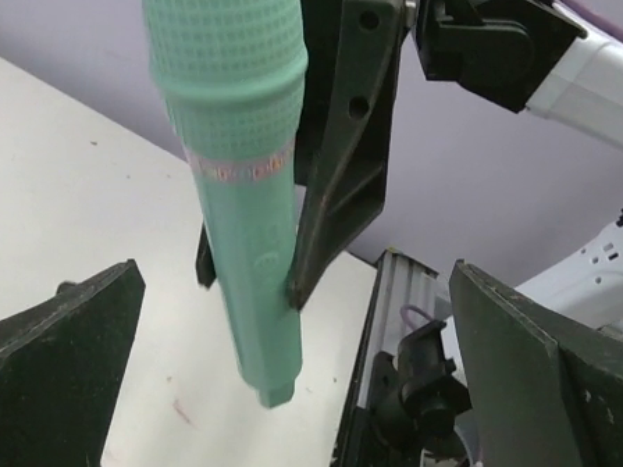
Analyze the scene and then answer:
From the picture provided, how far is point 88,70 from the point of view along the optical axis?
0.782 metres

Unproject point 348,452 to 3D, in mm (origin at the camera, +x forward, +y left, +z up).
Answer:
(566, -38, -224)

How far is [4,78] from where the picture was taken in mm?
733

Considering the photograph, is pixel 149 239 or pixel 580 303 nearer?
pixel 580 303

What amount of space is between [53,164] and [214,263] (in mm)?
543

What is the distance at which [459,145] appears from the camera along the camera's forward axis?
724mm

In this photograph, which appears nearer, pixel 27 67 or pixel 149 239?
pixel 149 239

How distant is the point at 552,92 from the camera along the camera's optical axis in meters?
0.308

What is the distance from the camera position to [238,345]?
243mm

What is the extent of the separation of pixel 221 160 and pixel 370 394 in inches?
20.49

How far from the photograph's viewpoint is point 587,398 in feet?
0.249

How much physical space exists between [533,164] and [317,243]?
0.592 m

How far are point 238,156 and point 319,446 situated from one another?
46.9 centimetres

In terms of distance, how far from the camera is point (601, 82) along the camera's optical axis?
305 mm

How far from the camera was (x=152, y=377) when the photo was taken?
535mm

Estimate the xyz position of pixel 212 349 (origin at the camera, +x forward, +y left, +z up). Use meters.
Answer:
(0.588, 0.106, -0.123)

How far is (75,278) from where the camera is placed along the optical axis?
571 millimetres

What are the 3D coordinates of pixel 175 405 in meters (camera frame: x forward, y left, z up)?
(0.526, 0.129, -0.163)

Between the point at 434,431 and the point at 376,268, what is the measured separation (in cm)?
34.8

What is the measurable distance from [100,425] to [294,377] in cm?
14.5

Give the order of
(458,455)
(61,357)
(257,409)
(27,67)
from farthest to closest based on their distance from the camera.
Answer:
1. (27,67)
2. (458,455)
3. (257,409)
4. (61,357)

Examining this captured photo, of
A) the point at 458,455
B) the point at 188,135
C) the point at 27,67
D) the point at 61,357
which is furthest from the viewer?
the point at 27,67

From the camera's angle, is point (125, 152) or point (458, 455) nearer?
point (458, 455)
